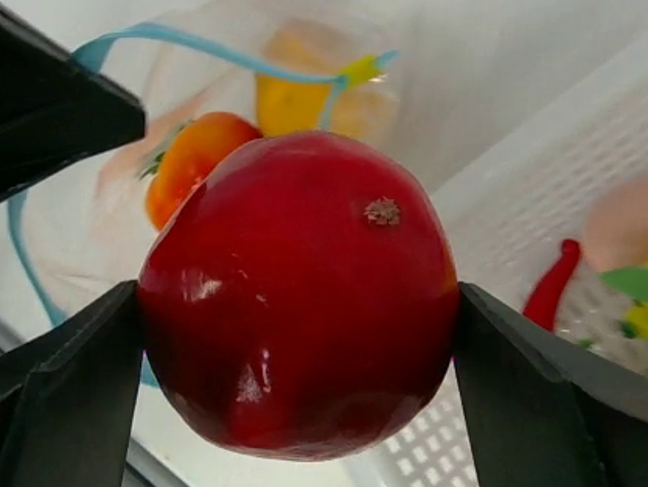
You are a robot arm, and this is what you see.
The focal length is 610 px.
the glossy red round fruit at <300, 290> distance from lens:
11 cm
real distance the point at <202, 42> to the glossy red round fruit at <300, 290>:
35 cm
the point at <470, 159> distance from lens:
35 cm
